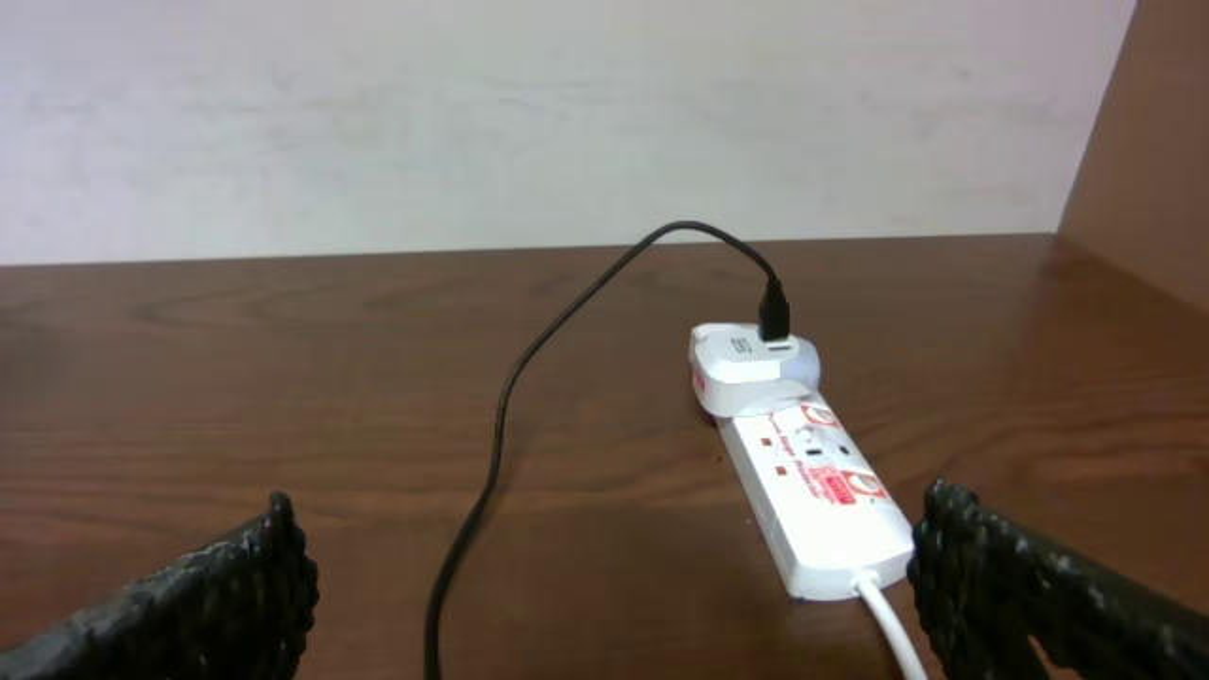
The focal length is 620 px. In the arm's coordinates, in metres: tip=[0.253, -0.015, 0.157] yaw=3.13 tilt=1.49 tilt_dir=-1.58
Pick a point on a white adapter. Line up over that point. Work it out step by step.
White adapter: at (745, 363)
Where the gripper would land: below the picture
Gap right in the picture ≈ 0.079 m
Gap up in the picture ≈ 0.227 m
Picture right, in the arm's axes = (cos(yaw), sin(yaw)) = (cos(3.13), sin(3.13)) = (-1.000, 0.012)
Picture up, in the arm's axes = (-sin(yaw), cos(yaw)) = (-0.012, -1.000)
Move = gap right * picture right + gap up * picture up = 0.079 * (-1.000, 0.012) + 0.227 * (-0.012, -1.000) = (-0.082, -0.226) m
Goal = tip + move = (0.253, -0.015) + (-0.082, -0.226) = (0.171, -0.241) m
Distance to move = sqrt((-0.082)^2 + (-0.226)^2) = 0.240 m
Lined up to begin with (within 0.02 m)? 0.240 >= 0.02, so no
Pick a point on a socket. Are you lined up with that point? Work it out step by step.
Socket: at (813, 480)
Where the gripper would land: below the picture
Gap right in the picture ≈ 0.106 m
Gap up in the picture ≈ 0.170 m
Picture right, in the arm's axes = (cos(yaw), sin(yaw)) = (cos(3.13), sin(3.13)) = (-1.000, 0.012)
Picture up, in the arm's axes = (-sin(yaw), cos(yaw)) = (-0.012, -1.000)
Move = gap right * picture right + gap up * picture up = 0.106 * (-1.000, 0.012) + 0.170 * (-0.012, -1.000) = (-0.108, -0.169) m
Goal = tip + move = (0.253, -0.015) + (-0.108, -0.169) = (0.145, -0.184) m
Distance to move = sqrt((-0.108)^2 + (-0.169)^2) = 0.201 m
Lined up (within 0.02 m)? 0.201 >= 0.02, so no
